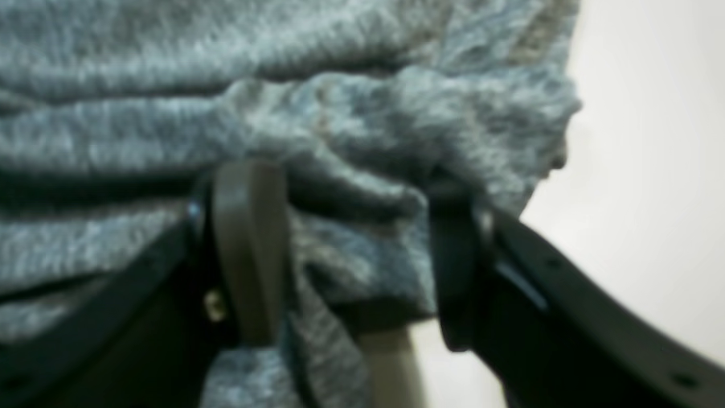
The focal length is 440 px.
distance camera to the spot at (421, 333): 13cm
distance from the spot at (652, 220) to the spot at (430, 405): 10cm
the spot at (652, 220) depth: 15cm
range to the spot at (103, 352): 6cm
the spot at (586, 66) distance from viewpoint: 16cm
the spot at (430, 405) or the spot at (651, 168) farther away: The spot at (651, 168)
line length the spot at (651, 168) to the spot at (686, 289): 4cm
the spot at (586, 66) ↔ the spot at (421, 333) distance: 11cm
